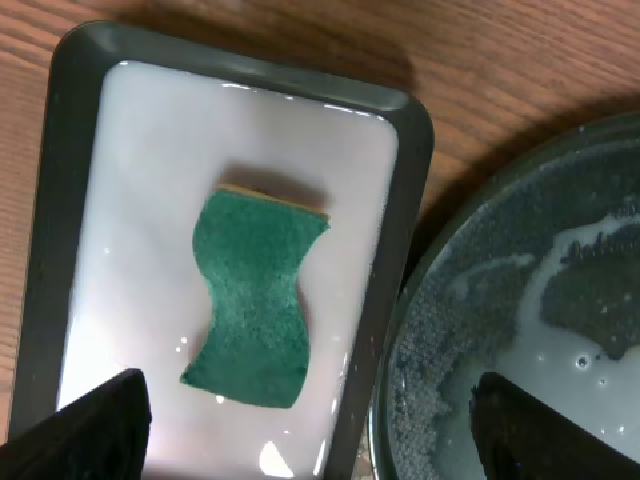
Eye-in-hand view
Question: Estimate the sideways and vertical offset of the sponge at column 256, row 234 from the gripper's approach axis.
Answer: 0.028 m left, 0.024 m down

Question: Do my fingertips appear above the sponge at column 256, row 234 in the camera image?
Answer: no

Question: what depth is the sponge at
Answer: 0.227 m

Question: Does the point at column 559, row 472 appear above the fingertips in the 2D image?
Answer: no

